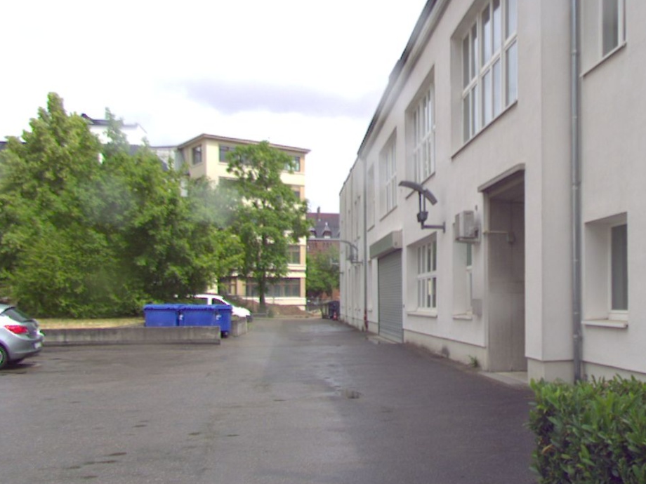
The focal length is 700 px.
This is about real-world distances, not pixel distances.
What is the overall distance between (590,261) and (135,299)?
2397 cm

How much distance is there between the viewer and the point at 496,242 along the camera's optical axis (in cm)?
1317

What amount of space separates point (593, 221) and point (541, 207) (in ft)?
2.61

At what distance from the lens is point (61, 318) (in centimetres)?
3052

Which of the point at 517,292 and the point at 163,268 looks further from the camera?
the point at 163,268

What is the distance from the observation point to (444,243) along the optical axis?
665 inches

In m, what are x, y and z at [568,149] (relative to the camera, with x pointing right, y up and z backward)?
(3.69, 1.37, -10.23)

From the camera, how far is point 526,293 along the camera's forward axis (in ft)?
35.4

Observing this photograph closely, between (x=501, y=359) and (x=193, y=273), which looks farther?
(x=193, y=273)

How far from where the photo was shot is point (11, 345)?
16786 mm

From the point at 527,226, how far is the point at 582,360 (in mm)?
2299

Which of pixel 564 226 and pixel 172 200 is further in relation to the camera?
pixel 172 200

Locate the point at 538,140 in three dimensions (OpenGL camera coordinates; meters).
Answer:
(3.28, 1.52, -10.45)

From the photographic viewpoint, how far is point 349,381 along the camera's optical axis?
43.2 feet

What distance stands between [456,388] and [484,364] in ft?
7.65

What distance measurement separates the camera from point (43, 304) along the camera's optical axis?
3058 cm

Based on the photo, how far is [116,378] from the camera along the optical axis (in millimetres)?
15554

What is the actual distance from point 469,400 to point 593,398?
1.79 metres

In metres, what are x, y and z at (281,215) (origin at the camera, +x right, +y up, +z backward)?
(-3.39, 2.12, -61.76)

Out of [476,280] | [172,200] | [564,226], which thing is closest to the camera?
[564,226]

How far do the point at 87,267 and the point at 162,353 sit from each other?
32.5 ft

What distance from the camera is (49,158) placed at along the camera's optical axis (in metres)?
45.9

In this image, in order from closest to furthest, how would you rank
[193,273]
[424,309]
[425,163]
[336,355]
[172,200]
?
1. [336,355]
2. [425,163]
3. [424,309]
4. [172,200]
5. [193,273]
